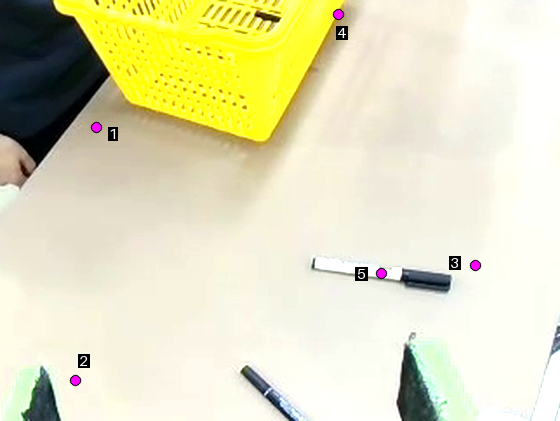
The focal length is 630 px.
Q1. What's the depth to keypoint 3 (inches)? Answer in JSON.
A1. {"estimate_in": 24.4}

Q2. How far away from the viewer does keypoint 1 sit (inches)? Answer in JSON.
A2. {"estimate_in": 28.7}

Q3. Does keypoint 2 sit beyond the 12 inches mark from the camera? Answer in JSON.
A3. {"estimate": true}

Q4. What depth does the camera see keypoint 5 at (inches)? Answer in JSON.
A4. {"estimate_in": 24.2}

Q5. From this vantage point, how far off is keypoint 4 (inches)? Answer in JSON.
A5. {"estimate_in": 32.4}

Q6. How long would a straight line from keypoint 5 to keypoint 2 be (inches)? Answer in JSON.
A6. {"estimate_in": 12.3}

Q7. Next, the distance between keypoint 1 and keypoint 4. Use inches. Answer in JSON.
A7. {"estimate_in": 14.0}

